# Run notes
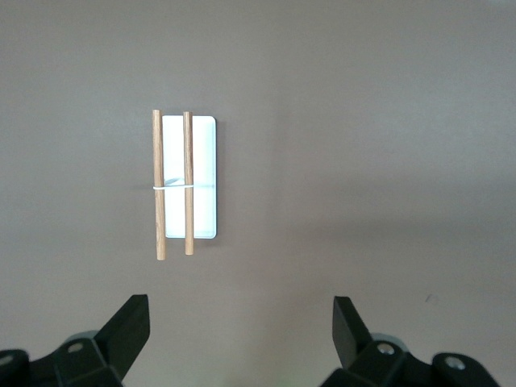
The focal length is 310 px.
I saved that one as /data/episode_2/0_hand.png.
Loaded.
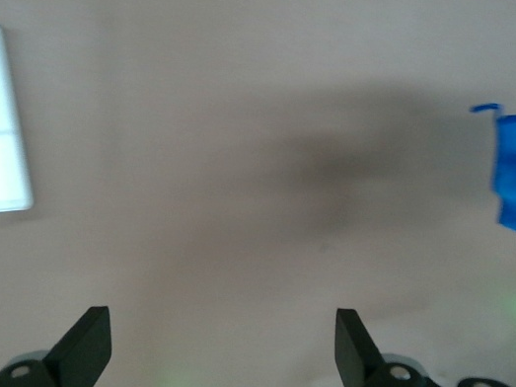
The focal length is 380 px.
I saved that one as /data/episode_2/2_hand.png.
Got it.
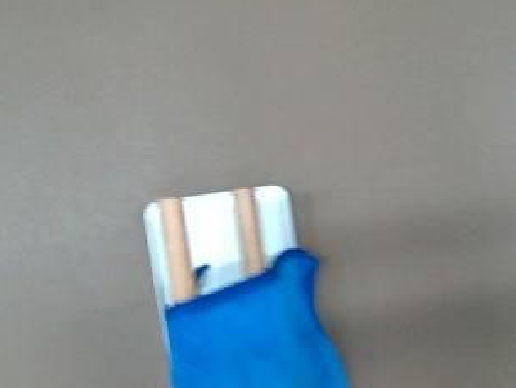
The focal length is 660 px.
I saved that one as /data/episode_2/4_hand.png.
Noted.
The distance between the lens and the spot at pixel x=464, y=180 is 50.1 centimetres.
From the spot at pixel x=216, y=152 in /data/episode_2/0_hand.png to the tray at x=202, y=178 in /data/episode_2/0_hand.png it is 5.8 centimetres.
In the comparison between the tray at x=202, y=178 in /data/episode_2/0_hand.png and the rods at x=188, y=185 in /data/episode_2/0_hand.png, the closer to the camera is the rods.
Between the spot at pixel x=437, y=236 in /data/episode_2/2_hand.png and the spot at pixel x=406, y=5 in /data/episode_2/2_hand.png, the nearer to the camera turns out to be the spot at pixel x=406, y=5 in /data/episode_2/2_hand.png.
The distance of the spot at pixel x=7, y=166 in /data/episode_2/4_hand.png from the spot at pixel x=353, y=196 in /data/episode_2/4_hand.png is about 26.2 centimetres.
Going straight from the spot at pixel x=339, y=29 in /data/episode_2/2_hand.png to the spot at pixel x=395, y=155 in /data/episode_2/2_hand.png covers 23.2 centimetres.
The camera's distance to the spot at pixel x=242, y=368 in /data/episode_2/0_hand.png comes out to 68.3 centimetres.
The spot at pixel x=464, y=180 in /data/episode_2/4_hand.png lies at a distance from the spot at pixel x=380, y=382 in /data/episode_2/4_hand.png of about 16.9 centimetres.
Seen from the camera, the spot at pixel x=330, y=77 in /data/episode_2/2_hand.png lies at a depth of 59.1 centimetres.
